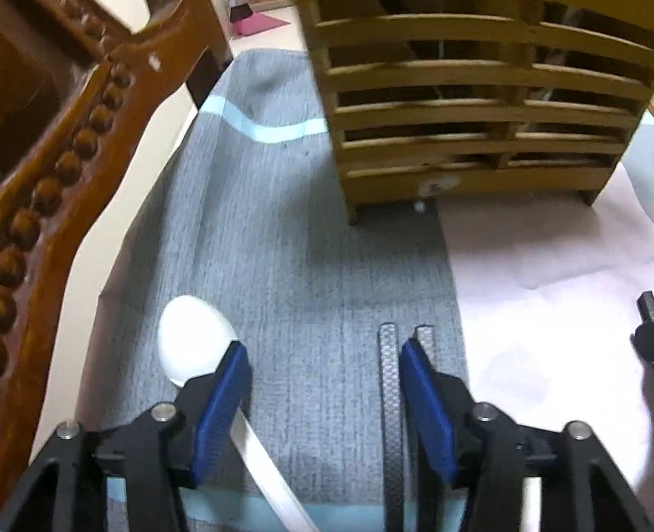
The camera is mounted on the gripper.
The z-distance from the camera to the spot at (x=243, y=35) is one hundred thirty-seven centimetres.
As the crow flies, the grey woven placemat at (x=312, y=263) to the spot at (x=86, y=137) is eleven centimetres.
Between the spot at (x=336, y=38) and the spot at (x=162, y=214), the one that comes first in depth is the spot at (x=336, y=38).
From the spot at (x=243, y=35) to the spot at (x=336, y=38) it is one hundred seventy-three centimetres.
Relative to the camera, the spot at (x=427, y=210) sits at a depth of sixteen centimetres.
